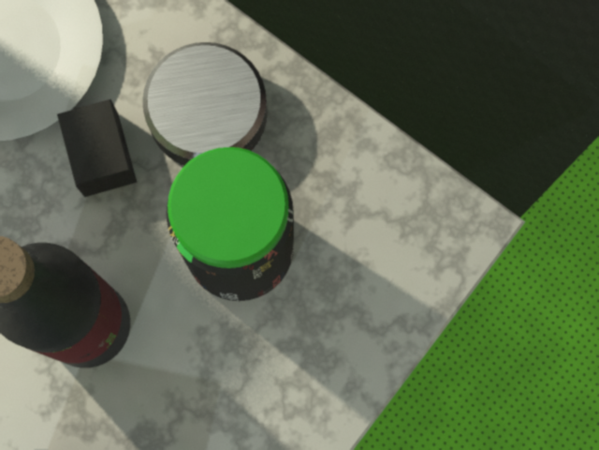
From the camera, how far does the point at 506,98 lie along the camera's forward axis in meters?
0.937

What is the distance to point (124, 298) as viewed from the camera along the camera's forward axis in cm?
73.7

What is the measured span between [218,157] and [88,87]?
6.97 inches

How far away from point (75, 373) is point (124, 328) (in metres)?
0.050

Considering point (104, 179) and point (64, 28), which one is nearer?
point (104, 179)

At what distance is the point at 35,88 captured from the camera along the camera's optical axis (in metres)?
0.764

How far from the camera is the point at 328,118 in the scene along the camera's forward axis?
2.508 feet

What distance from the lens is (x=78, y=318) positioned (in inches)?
23.15

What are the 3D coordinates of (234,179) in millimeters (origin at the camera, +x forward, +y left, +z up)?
(615, 37, 26)

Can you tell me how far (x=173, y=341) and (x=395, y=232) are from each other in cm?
17.1

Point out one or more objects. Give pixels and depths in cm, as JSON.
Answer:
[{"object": "jar", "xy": [232, 222], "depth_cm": 61.0}, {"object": "block", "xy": [96, 148], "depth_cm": 72.4}]

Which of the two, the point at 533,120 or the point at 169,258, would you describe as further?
the point at 533,120

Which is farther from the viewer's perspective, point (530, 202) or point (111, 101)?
point (530, 202)

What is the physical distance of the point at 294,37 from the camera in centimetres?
118.4

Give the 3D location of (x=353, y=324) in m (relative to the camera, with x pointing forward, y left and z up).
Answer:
(0.734, -0.037, -0.068)

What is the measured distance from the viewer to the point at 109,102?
2.399 ft

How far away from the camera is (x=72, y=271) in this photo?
583 mm

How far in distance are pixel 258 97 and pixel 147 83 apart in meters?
0.077
